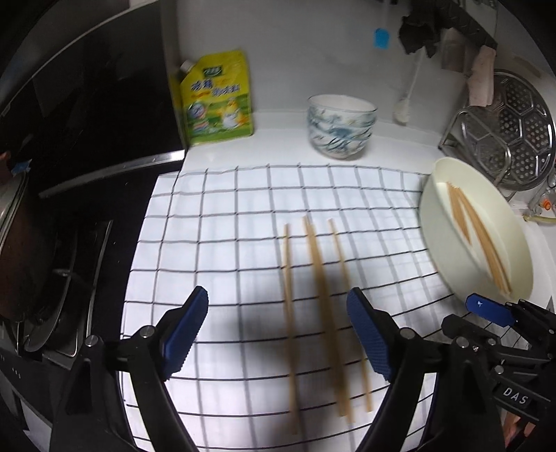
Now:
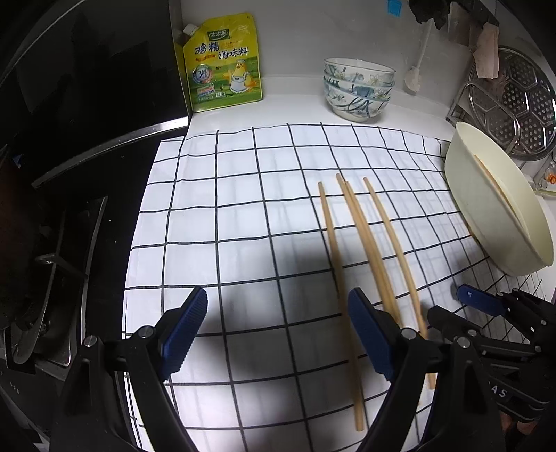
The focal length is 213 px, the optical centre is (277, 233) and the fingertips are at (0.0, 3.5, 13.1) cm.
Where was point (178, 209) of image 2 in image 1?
[169, 241]
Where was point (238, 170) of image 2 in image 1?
[219, 210]
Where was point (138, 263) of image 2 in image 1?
[135, 283]
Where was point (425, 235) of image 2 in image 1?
[380, 275]
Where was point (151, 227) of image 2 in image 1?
[147, 254]
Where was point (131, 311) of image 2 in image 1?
[128, 321]
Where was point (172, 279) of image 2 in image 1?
[161, 298]
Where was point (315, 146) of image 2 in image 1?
[289, 188]
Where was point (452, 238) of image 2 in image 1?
[412, 276]
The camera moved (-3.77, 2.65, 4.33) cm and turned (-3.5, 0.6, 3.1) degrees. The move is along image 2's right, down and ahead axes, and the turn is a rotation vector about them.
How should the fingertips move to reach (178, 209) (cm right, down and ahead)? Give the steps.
In image 1: (169, 241)
Lens distortion: too large to triangulate
Estimated depth ≈ 19.1 cm
Right of the camera ≈ -9.7 cm
Down from the camera ≈ -2.4 cm
From the fingertips = (right, down, depth) − fingertips = (-9.7, -2.4, 19.1) − (0.0, 3.5, 13.1) = (-9.7, -5.9, 6.0) cm
Would the fingertips close on that exact spot? no
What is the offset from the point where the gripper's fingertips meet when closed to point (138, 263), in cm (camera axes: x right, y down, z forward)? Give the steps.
In image 1: (135, 283)
Lens distortion: too large to triangulate
Estimated depth ≈ 15.6 cm
Right of the camera ≈ -12.2 cm
Down from the camera ≈ 2.6 cm
From the fingertips = (right, down, depth) − fingertips = (-12.2, 2.6, 15.6) − (0.0, 3.5, 13.1) = (-12.2, -0.9, 2.5) cm
Would the fingertips close on that exact spot? no
